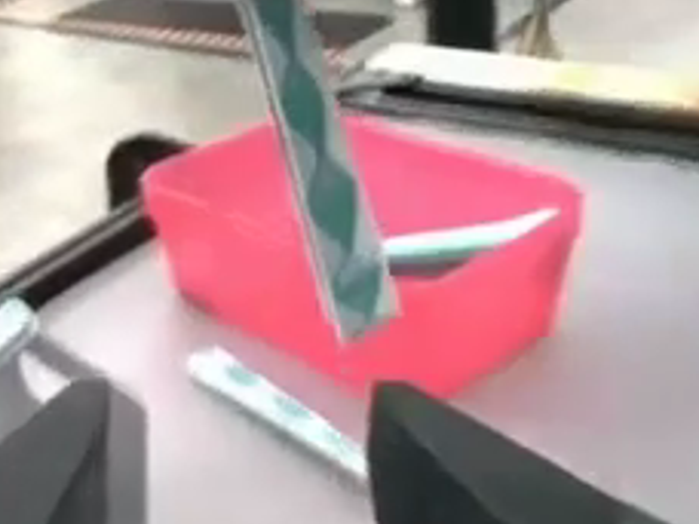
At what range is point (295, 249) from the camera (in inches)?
16.90

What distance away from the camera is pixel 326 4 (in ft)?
12.81

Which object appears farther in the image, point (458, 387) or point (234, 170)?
point (234, 170)

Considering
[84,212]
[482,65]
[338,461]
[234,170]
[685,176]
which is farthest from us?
[84,212]

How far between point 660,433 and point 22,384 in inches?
9.81

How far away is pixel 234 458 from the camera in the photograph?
0.41 metres

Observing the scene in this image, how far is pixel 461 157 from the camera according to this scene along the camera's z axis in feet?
1.68

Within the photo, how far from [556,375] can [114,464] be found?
22.3 centimetres

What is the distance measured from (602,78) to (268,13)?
25.92 inches

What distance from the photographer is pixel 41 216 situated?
101.19 inches

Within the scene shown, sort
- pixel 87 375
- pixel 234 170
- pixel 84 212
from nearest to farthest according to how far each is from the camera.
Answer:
pixel 87 375
pixel 234 170
pixel 84 212

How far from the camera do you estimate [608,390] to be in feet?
1.45

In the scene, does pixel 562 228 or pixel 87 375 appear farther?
pixel 562 228

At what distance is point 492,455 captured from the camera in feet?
0.29

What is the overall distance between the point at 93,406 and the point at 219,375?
0.36 meters

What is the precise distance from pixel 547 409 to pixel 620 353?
5.4 centimetres

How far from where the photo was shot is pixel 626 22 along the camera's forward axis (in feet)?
12.02

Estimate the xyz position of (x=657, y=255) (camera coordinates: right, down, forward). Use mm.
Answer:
(150, -3, 536)

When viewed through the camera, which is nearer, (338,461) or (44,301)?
(338,461)

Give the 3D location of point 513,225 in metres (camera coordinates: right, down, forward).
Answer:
(0.070, -0.017, 0.466)

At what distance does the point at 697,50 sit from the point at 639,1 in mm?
577

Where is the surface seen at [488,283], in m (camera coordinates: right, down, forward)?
(0.055, 0.009, 0.429)

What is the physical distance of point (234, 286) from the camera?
477mm
